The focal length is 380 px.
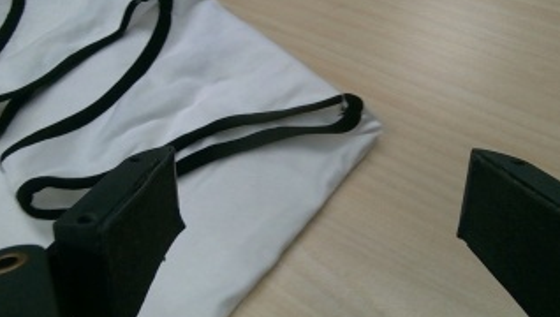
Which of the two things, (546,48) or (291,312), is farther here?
(546,48)

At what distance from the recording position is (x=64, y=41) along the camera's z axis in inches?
10.82

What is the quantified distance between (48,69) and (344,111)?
0.667 ft

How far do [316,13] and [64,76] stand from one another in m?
0.179

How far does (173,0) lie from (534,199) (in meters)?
0.261

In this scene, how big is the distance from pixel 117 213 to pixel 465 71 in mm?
227

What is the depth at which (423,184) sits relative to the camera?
194 mm

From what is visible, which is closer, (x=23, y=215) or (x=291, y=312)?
(x=291, y=312)

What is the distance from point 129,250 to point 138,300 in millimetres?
12

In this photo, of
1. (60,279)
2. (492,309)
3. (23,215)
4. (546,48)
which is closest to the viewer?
(60,279)

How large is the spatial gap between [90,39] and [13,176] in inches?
4.49

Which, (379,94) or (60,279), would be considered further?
(379,94)

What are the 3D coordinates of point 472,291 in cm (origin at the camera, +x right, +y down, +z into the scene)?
(8.2, 5.7, 16.5)

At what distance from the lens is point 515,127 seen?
0.207 metres

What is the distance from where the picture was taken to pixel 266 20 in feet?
0.896

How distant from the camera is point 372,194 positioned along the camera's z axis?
0.193 m

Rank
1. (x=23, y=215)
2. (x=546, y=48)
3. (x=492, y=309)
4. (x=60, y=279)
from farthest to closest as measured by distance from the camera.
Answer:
(x=546, y=48), (x=23, y=215), (x=492, y=309), (x=60, y=279)

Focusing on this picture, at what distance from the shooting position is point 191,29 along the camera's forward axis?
268 millimetres

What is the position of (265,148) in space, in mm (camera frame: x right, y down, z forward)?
(-8, -5, 210)

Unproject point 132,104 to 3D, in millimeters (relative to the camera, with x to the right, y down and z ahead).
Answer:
(-90, -33, 234)

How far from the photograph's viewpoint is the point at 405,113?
21.8cm

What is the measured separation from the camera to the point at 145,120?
8.99 inches

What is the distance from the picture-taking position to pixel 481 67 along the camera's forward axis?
233 mm
